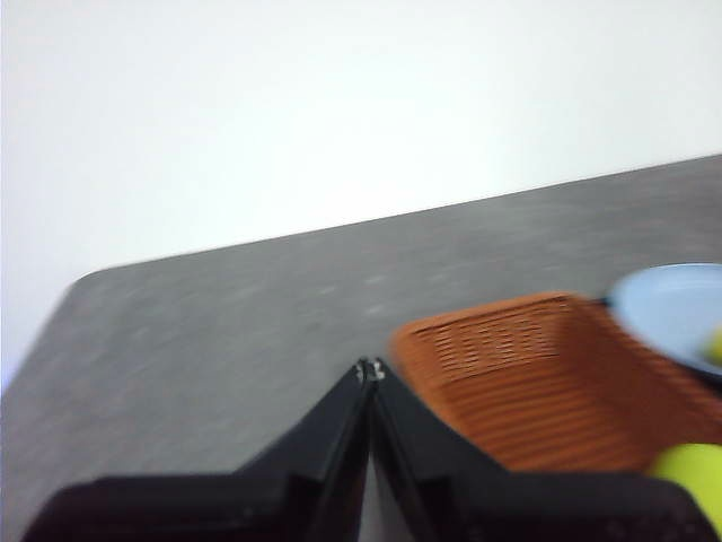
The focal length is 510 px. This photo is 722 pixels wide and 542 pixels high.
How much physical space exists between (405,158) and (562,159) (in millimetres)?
275

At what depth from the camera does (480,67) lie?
756 mm

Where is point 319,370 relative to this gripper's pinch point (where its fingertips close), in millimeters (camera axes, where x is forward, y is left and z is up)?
(387, 50, -74)

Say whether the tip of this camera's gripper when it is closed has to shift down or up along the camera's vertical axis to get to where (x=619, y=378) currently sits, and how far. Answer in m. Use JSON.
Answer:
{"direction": "down", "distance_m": 0.060}

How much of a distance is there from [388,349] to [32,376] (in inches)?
15.48

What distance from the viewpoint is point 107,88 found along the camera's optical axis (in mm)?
665

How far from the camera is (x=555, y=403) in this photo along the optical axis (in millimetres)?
433

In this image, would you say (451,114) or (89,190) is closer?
(89,190)

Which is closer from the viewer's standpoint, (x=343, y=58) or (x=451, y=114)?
(x=343, y=58)

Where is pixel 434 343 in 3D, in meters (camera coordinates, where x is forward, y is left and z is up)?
(0.469, -0.060, -0.066)

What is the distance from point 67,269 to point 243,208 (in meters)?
0.272

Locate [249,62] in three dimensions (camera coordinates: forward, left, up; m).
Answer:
(0.686, 0.160, 0.279)

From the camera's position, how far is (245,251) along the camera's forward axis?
0.782m

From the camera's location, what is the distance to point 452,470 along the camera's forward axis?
79 millimetres

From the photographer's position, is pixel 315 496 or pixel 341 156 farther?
pixel 341 156

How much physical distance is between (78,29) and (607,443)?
72.5cm

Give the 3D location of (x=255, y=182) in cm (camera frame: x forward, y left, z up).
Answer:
(76.2, 16.9, 13.3)

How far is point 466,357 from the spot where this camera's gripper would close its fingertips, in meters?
0.360

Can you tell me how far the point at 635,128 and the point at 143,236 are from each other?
81.1 centimetres

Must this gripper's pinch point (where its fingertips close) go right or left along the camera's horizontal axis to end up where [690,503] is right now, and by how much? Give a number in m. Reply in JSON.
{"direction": "right", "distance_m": 0.034}

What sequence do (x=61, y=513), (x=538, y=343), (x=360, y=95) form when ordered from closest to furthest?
1. (x=61, y=513)
2. (x=538, y=343)
3. (x=360, y=95)

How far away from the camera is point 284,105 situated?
0.721 m

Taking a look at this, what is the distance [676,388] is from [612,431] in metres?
0.060

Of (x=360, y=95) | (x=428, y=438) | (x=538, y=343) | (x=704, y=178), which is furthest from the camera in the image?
(x=704, y=178)

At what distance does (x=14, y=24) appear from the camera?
609mm

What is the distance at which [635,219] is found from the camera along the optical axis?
28.48 inches

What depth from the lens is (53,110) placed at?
66.2cm
